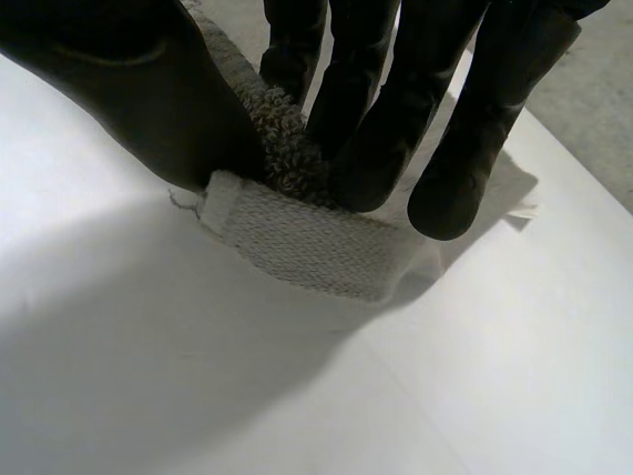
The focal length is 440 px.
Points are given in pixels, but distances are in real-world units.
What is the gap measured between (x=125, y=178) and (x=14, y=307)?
6.5 cm

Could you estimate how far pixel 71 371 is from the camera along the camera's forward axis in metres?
0.12

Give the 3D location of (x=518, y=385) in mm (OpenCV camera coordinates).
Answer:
(101, 75, 221)

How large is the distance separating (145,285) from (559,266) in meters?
0.31

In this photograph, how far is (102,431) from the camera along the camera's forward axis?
11.4 cm

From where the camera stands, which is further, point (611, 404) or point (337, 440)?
point (611, 404)

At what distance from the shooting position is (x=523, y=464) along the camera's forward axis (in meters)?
0.19

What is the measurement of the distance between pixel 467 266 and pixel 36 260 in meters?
0.22

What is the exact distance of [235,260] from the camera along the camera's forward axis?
0.17m

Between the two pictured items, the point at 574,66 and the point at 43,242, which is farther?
the point at 574,66

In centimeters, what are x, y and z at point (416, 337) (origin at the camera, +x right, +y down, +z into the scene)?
(4.6, 4.6, 20.2)

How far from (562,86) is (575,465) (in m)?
0.52

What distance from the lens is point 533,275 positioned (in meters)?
0.30

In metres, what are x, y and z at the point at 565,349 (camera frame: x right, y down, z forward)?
(0.152, 0.068, 0.269)

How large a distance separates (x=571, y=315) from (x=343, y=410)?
21.6 centimetres

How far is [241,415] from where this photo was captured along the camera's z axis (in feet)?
0.45

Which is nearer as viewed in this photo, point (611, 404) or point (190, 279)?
point (190, 279)

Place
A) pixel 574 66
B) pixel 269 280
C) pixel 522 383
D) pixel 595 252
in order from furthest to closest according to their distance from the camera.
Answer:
pixel 574 66 > pixel 595 252 > pixel 522 383 > pixel 269 280

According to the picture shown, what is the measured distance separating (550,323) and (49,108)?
294mm

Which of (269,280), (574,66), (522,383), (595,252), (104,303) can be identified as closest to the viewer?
(104,303)

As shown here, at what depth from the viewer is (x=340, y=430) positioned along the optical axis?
5.99 inches

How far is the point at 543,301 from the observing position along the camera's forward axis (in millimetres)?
289

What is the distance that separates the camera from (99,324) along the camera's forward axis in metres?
0.13
